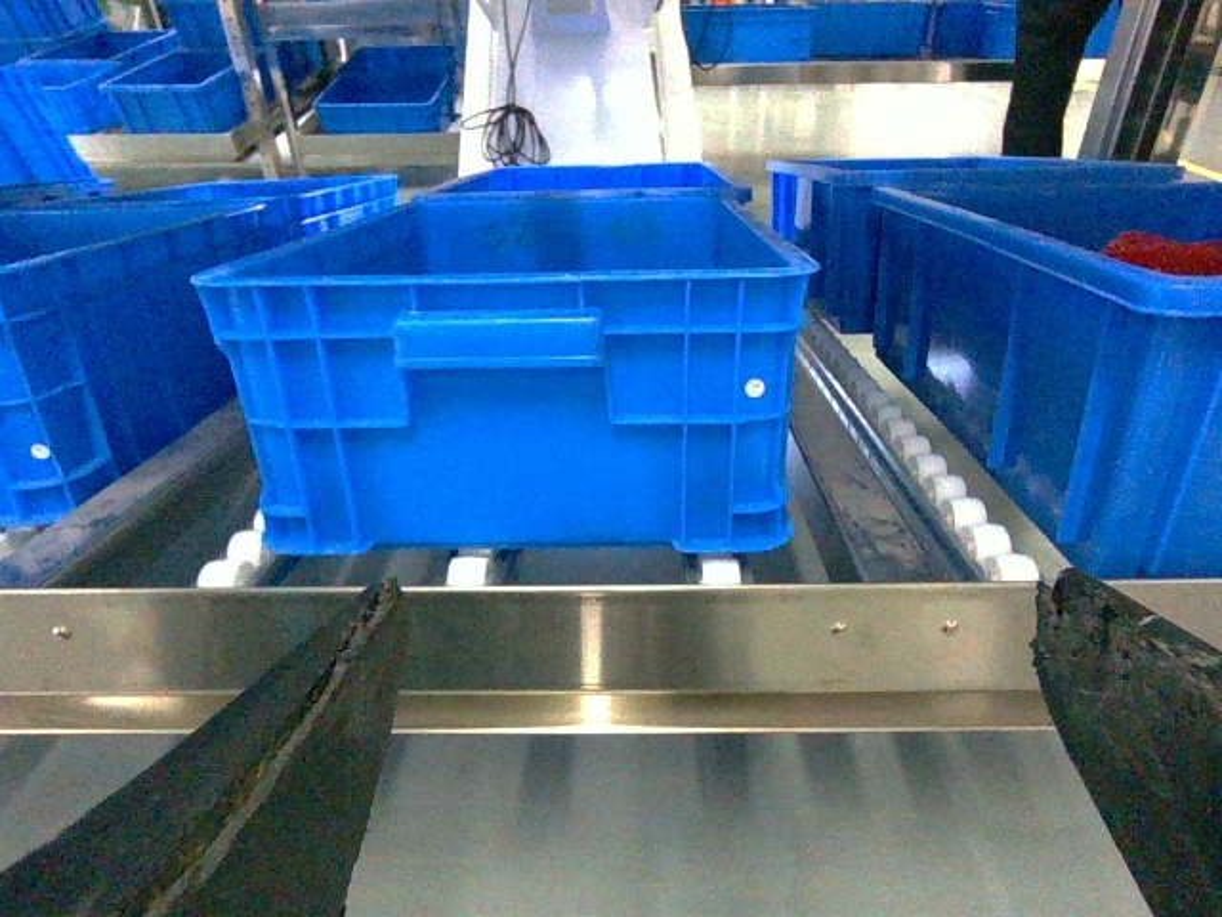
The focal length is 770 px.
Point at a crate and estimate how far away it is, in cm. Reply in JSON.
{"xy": [506, 373], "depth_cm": 39.0}
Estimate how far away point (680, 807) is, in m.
0.719
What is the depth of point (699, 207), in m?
0.775
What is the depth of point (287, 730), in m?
0.075
